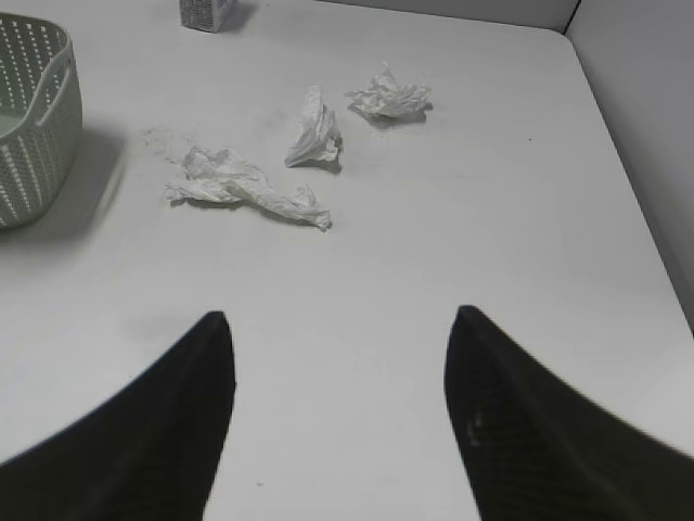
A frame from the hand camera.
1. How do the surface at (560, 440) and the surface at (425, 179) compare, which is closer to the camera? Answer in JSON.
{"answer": "surface at (560, 440)"}
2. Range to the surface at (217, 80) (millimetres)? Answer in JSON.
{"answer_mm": 514}
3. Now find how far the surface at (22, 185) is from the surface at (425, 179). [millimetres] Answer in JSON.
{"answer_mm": 301}
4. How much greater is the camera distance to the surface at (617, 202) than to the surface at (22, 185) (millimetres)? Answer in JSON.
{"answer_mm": 112}
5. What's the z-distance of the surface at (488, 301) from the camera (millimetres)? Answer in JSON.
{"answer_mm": 385}
